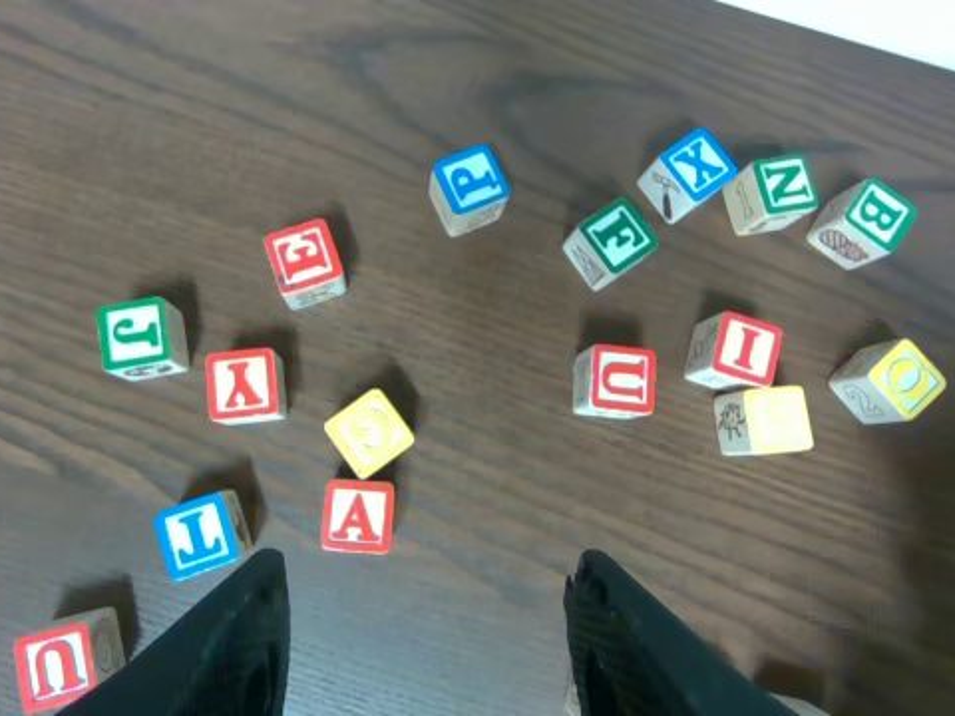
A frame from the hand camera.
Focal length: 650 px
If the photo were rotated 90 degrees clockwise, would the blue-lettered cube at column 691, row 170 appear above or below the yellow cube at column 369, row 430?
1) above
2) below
2) below
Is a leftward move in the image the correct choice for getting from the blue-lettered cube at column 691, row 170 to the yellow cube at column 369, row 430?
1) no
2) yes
2) yes
